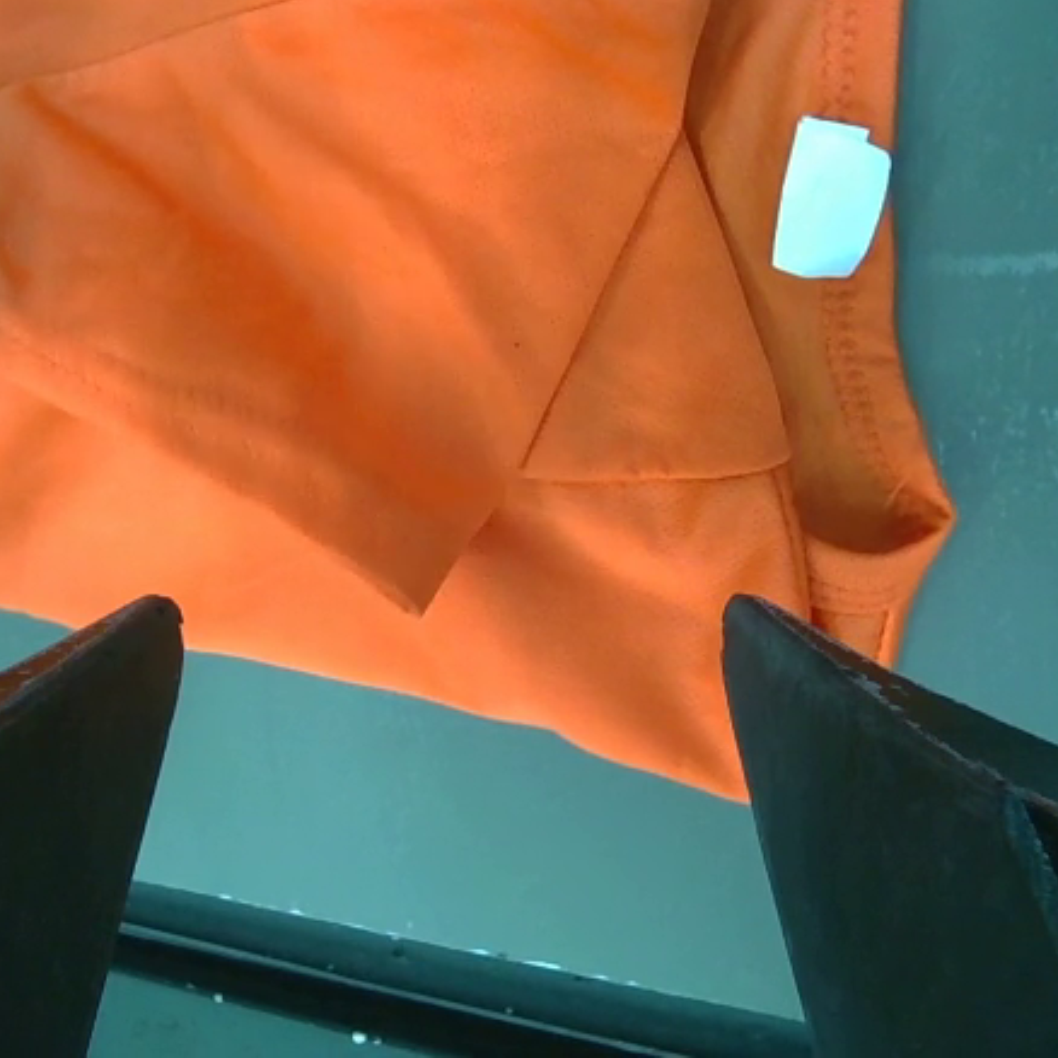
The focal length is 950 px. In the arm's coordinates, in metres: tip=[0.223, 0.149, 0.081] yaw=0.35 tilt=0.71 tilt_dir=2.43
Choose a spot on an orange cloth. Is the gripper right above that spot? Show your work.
Orange cloth: pixel (336, 230)
Where the gripper would land: (559, 514)
Offset right in the image: about -0.049 m
Offset up in the image: about 0.057 m
Image right, in the arm's axes = (cos(yaw), sin(yaw)) = (cos(0.35), sin(0.35)) = (0.939, 0.343)
Image up, in the arm's axes = (-sin(yaw), cos(yaw)) = (-0.343, 0.939)
Move = offset right * image right + offset up * image up = -0.049 * (0.939, 0.343) + 0.057 * (-0.343, 0.939) = (-0.066, 0.037) m
Target = tip + move = (0.223, 0.149) + (-0.066, 0.037) = (0.157, 0.186) m
Distance to move = sqrt((-0.066)^2 + 0.037^2) = 0.076 m
Lined up (within 0.02 m)? 0.076 >= 0.02, so no
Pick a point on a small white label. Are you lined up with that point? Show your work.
Small white label: pixel (836, 177)
Where the gripper would land: (559, 514)
Offset right in the image: about 0.048 m
Offset up in the image: about 0.069 m
Image right, in the arm's axes = (cos(yaw), sin(yaw)) = (cos(0.35), sin(0.35)) = (0.939, 0.343)
Image up, in the arm's axes = (-sin(yaw), cos(yaw)) = (-0.343, 0.939)
Move = offset right * image right + offset up * image up = 0.048 * (0.939, 0.343) + 0.069 * (-0.343, 0.939) = (0.021, 0.081) m
Target = tip + move = (0.223, 0.149) + (0.021, 0.081) = (0.244, 0.230) m
Distance to move = sqrt(0.021^2 + 0.081^2) = 0.084 m
Lined up (within 0.02 m)? 0.084 >= 0.02, so no
